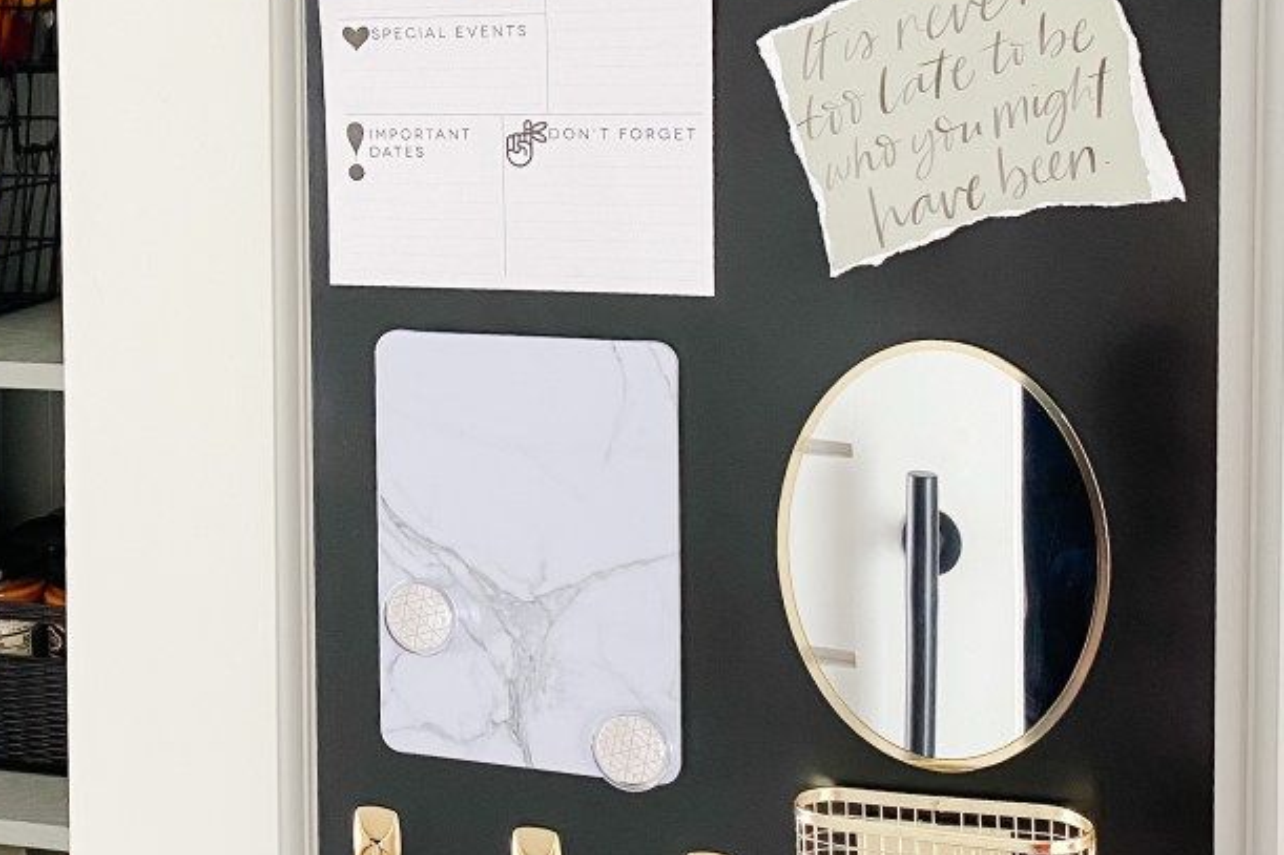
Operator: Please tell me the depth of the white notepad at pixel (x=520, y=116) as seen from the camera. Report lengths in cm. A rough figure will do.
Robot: 113 cm.
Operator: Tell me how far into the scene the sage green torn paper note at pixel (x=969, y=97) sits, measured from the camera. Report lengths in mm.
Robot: Maybe 1072 mm.
